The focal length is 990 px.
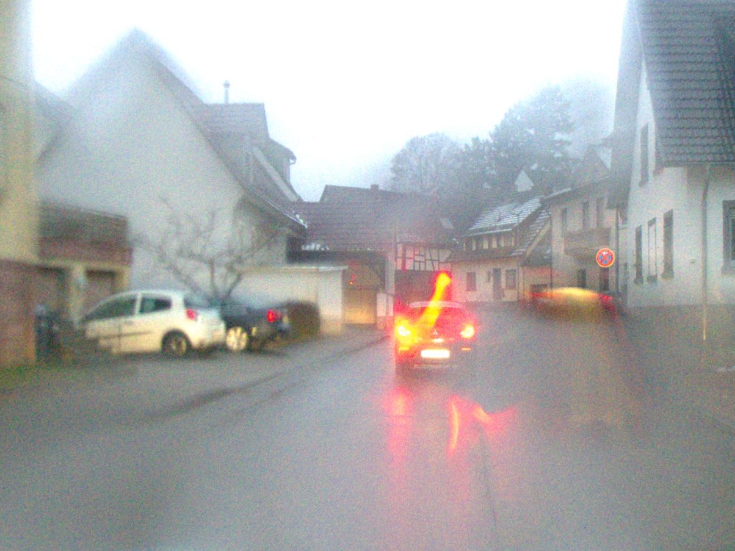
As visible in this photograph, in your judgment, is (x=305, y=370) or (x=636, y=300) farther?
(x=636, y=300)

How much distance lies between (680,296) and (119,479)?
60.8 ft

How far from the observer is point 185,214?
112ft

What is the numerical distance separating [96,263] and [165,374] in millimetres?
7066

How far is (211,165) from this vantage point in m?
34.1

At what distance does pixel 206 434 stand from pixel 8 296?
7112 millimetres

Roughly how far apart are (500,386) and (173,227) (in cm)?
1884

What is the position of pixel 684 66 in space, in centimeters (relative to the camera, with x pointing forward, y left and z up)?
(2475, -805, 505)

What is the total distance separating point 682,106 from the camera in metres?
24.0

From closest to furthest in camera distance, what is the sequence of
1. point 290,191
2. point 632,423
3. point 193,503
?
1. point 193,503
2. point 632,423
3. point 290,191

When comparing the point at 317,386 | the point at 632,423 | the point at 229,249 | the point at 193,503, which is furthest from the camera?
the point at 229,249

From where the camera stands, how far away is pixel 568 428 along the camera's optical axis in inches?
466

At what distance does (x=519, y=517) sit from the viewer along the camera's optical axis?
7.02 meters

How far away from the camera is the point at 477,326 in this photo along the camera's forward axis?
60.8 ft

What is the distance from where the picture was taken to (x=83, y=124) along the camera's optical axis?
34496 millimetres

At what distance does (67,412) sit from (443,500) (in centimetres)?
594

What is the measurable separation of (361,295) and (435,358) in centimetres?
3167

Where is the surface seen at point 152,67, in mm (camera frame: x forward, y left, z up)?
(34419, 7400, 6825)

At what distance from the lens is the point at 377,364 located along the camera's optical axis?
18684 mm

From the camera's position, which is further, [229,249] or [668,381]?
[229,249]

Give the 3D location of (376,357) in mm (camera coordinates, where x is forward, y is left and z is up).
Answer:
(18783, -181, -1492)

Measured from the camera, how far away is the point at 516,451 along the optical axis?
31.8 feet

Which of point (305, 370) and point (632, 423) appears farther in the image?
point (305, 370)
